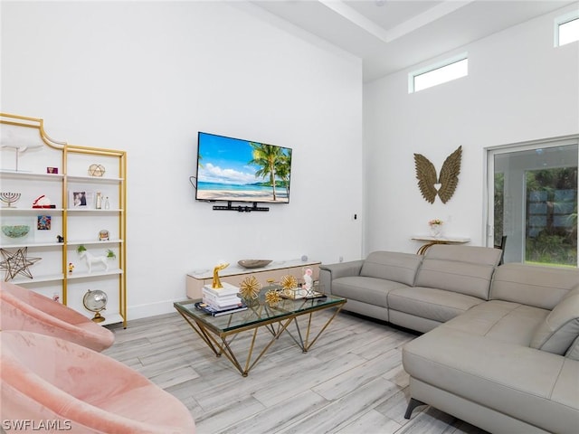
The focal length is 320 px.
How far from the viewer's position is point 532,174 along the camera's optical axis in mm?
4785

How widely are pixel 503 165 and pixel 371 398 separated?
15.2ft

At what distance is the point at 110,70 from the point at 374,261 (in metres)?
3.72

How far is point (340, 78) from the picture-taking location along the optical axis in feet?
18.6

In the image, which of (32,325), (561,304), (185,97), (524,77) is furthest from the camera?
(524,77)

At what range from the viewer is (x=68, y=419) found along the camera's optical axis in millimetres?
908

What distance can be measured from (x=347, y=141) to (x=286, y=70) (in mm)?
1678

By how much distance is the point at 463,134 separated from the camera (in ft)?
17.7

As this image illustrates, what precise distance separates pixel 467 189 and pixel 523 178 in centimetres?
77

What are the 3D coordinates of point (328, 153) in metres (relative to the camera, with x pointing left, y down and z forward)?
(-0.68, -1.10, 5.54)

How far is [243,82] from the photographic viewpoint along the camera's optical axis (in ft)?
14.6

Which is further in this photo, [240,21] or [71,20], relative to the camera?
[240,21]

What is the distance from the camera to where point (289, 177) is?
15.9ft

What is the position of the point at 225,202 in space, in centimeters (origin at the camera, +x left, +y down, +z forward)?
(86, -19, 431)

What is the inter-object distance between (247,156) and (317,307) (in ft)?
8.16

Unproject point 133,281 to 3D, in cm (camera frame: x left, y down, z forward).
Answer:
(175, 72, 358)

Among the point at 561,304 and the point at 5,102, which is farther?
the point at 5,102

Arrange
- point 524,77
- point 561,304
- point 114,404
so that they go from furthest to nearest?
1. point 524,77
2. point 561,304
3. point 114,404

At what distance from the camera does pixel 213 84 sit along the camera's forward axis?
164 inches

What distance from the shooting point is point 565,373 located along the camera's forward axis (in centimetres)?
151

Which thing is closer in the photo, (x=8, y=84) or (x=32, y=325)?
(x=32, y=325)

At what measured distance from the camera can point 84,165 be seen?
10.8 ft

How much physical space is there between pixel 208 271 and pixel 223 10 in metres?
3.44
